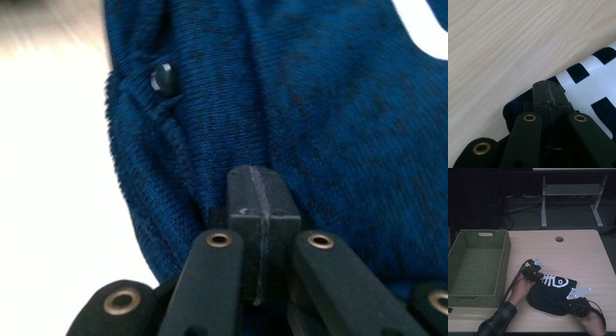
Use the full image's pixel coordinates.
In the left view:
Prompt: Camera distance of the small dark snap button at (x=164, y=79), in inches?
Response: 5.4 inches

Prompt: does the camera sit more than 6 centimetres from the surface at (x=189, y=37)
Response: yes

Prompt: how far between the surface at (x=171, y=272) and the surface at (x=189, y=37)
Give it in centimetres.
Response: 10.5 centimetres

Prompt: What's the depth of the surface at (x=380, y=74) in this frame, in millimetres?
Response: 138 millimetres

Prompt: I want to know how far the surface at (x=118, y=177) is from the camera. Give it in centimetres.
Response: 11.9 centimetres

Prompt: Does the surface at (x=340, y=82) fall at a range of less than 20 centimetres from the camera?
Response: yes

